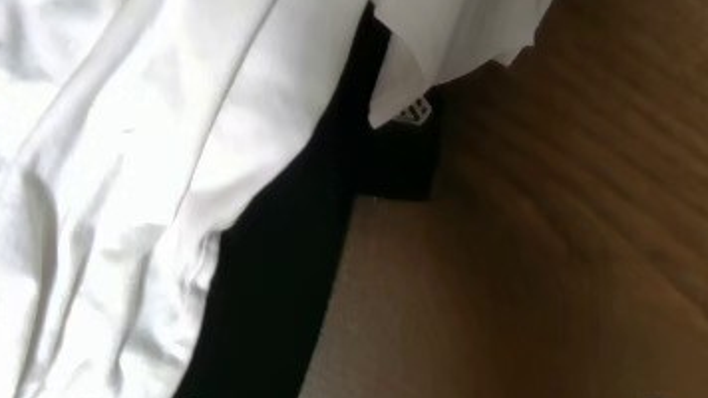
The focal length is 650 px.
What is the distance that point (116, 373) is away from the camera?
234 mm

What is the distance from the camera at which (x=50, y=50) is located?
21.4 cm

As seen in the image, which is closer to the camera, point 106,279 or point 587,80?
point 106,279

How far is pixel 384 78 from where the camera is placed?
0.756 feet

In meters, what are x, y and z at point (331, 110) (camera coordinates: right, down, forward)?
(-0.007, -0.031, 0.232)

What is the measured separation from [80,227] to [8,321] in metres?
0.036

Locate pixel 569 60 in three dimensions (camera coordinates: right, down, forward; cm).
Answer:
(8.8, -5.6, 25.5)

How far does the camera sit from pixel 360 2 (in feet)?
0.734

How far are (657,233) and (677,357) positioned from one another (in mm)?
52

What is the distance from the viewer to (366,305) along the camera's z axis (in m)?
0.249

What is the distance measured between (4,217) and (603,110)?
0.218 m

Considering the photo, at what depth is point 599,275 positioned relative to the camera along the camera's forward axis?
0.253 metres

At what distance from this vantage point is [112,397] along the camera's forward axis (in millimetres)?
234

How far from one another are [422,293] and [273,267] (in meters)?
0.058

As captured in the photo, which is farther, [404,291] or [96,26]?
[404,291]

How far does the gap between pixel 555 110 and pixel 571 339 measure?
0.093 m

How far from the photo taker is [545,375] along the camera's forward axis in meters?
0.251

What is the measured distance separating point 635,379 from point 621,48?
0.136m

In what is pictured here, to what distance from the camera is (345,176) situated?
24.1 centimetres

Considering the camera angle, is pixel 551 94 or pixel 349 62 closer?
pixel 349 62

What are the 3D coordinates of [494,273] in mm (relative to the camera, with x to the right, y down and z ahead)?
(56, 30, 251)
